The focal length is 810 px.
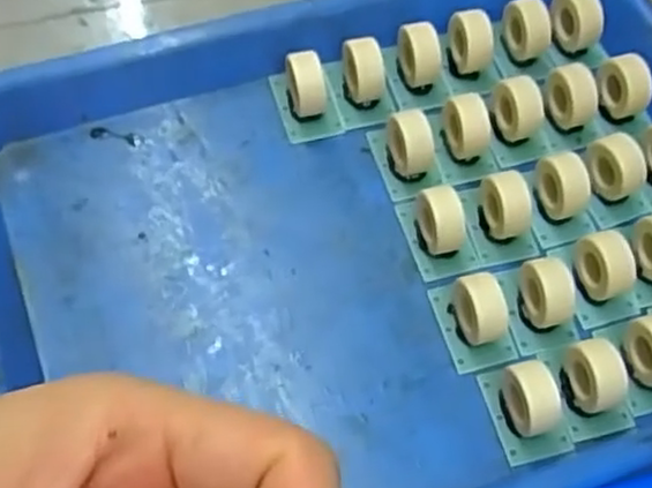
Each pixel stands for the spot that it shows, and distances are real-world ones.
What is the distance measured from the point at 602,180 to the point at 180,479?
275 millimetres

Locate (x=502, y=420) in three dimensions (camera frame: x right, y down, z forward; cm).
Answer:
(6.9, 6.9, 31.0)

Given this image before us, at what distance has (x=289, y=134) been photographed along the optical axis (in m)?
0.376

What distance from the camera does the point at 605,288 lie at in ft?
1.065

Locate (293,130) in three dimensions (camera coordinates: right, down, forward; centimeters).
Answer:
(-1.4, -5.1, 37.6)

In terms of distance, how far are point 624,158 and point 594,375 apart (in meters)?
0.103

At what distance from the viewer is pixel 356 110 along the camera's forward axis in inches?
15.08

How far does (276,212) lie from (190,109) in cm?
6.6

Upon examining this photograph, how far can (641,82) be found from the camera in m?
0.370

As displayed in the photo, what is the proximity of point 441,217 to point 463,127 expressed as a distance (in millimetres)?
51

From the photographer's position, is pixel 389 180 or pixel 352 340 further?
pixel 389 180

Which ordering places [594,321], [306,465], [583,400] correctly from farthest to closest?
[594,321], [583,400], [306,465]

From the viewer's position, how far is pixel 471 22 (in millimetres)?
379

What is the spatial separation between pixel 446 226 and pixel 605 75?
0.118 m

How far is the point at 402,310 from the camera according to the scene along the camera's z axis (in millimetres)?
335

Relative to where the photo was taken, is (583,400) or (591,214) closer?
(583,400)

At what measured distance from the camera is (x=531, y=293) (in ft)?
1.059

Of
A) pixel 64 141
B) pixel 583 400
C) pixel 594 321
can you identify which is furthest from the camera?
pixel 64 141

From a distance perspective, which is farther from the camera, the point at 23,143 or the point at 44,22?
the point at 44,22

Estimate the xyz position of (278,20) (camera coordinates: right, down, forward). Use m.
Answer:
(-0.021, -0.100, 0.376)

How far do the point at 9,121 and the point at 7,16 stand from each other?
0.080 meters

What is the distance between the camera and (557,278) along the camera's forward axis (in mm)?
312

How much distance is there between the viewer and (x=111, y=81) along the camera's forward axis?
14.46 inches
